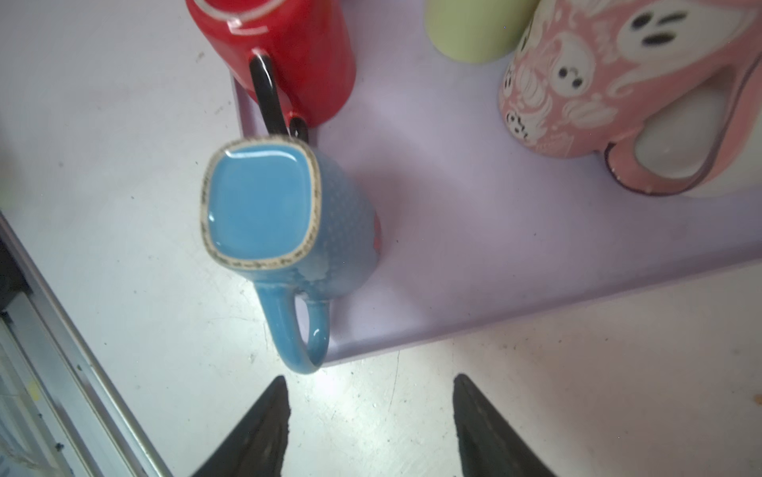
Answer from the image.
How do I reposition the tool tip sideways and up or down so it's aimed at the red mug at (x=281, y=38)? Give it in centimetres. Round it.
4 left / 11 up
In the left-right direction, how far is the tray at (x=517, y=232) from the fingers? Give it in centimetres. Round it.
11 right
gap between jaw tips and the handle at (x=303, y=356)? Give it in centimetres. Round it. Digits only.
5
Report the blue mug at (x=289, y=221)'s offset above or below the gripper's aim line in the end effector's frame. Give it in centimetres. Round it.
5 up
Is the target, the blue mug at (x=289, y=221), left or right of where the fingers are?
left
